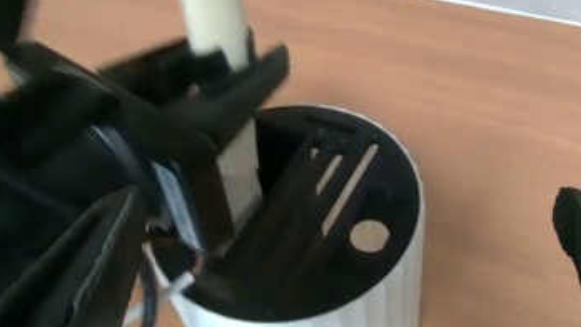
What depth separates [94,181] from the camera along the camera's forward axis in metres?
0.20

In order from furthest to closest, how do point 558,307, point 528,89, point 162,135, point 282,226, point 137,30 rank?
point 137,30 > point 528,89 > point 558,307 > point 282,226 > point 162,135

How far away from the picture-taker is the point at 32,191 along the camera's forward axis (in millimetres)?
194

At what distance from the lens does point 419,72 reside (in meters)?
0.67

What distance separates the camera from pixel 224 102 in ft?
0.79

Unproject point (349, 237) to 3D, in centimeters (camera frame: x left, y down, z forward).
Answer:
(-3.1, 3.9, 28.1)

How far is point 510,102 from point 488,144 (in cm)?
7.0

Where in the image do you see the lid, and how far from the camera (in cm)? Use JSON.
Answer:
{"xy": [316, 207], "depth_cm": 29.4}

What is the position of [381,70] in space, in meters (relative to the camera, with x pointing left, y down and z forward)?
(-0.113, -0.113, 0.684)

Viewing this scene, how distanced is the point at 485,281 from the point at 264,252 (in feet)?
0.88

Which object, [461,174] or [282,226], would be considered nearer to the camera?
[282,226]

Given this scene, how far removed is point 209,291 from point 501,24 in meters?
0.57

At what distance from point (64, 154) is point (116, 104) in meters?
0.03

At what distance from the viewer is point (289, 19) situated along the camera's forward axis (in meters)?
0.78

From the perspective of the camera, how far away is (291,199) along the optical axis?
29.8cm

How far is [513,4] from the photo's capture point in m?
0.68

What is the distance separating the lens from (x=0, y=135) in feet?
0.65

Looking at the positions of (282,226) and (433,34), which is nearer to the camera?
(282,226)
